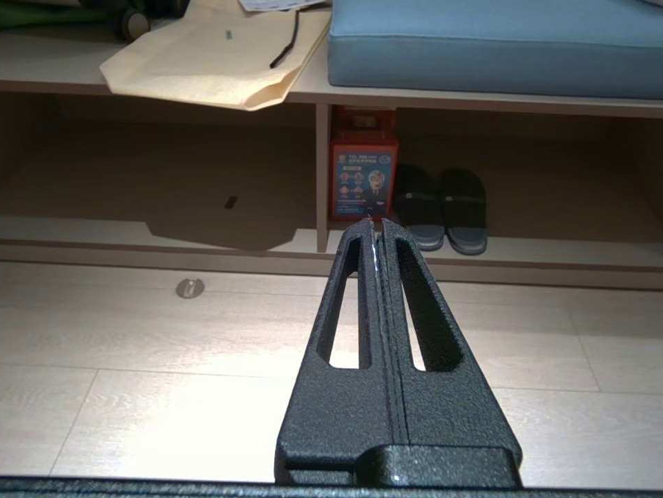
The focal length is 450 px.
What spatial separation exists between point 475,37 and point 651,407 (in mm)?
712

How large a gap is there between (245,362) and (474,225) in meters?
0.556

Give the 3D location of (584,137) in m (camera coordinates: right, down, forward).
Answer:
(0.718, -0.317, 1.261)

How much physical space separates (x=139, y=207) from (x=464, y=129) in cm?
88.3

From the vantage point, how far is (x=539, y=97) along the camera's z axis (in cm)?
70.9

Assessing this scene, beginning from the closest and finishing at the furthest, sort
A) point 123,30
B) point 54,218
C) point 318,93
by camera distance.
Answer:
1. point 318,93
2. point 123,30
3. point 54,218

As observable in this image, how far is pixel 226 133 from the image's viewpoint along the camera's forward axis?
1.261 meters

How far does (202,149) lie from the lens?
47.42 inches

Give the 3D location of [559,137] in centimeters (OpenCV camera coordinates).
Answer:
(64.8, -31.7, 126.5)

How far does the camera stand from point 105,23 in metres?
0.882

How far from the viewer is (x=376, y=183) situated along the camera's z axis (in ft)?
3.111

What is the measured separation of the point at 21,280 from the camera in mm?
971

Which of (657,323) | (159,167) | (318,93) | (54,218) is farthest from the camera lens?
(159,167)

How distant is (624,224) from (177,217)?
3.360ft

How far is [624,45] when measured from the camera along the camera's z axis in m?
0.665

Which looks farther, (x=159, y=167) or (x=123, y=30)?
(x=159, y=167)

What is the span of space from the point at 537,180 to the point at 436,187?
0.284m

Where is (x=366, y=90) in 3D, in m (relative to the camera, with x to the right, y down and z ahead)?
(0.056, -0.253, 0.715)

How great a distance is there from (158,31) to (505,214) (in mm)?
820

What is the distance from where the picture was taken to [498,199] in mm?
1080

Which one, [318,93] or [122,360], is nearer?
[318,93]

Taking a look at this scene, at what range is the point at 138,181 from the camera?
1.106m

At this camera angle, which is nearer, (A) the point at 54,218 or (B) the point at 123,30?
(B) the point at 123,30
